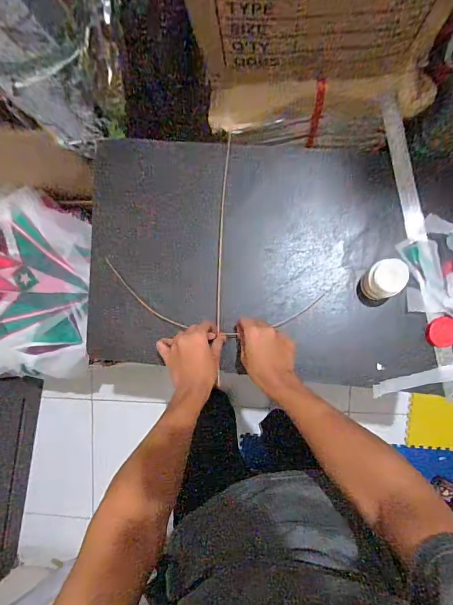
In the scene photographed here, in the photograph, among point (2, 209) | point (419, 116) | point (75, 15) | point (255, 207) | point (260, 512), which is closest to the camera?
point (260, 512)

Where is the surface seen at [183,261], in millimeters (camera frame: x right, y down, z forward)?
(-80, -64, 732)

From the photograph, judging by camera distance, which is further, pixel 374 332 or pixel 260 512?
pixel 374 332

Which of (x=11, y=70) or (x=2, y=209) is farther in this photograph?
(x=2, y=209)

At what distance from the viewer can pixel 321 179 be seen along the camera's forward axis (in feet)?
2.371

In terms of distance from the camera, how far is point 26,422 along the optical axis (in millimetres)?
1375

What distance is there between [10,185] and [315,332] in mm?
825

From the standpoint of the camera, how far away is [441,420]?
1363 mm

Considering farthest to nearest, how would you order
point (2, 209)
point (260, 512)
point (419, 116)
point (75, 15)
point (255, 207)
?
1. point (2, 209)
2. point (419, 116)
3. point (255, 207)
4. point (75, 15)
5. point (260, 512)

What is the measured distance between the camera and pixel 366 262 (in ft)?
2.247

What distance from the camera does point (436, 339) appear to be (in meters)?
0.650

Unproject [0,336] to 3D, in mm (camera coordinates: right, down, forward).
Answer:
(-580, 99, 975)

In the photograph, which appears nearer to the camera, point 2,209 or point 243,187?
point 243,187

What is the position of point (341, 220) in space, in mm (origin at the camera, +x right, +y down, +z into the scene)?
(197, -127, 701)

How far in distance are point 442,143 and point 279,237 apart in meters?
0.362

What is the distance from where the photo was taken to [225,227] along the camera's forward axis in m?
0.745

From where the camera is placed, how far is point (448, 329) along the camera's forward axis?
638mm

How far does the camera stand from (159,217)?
73.5 centimetres

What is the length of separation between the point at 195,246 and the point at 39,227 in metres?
0.502

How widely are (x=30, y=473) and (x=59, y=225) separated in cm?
99.4

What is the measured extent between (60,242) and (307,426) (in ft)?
2.639

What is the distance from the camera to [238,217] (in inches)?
29.37

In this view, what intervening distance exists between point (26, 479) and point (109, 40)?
55.40 inches
